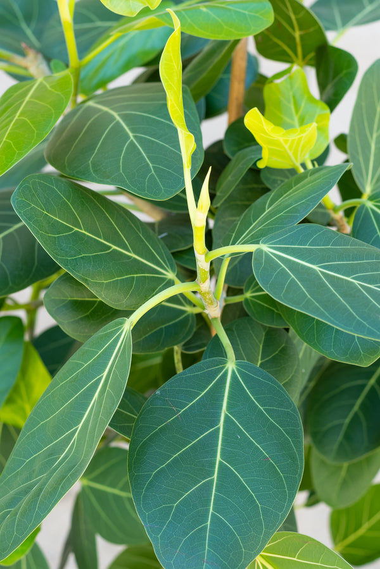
Q: Could you check which is nearer to the camera, the spot at pixel (325, 347) or the yellow-green new leaf near (176, 89)?
A) the spot at pixel (325, 347)
B) the yellow-green new leaf near (176, 89)
A: B)
Q: Depth of the spot at pixel (106, 245) from the viewer?
A) 209 millimetres
B) 394 millimetres
C) 111 millimetres
D) 741 millimetres
A: D)
Q: What's the as-the-crow-flies distance from the green stem near (161, 298) to the yellow-green new leaf near (176, 89)?
A) 106 millimetres
B) 176 millimetres
A: B)
Q: Need depth of the green stem near (161, 298) from the camera.
A) 696 millimetres
B) 366 millimetres
A: A)
Q: The spot at pixel (15, 138) — depth?
A) 454 millimetres
B) 724 millimetres
A: B)
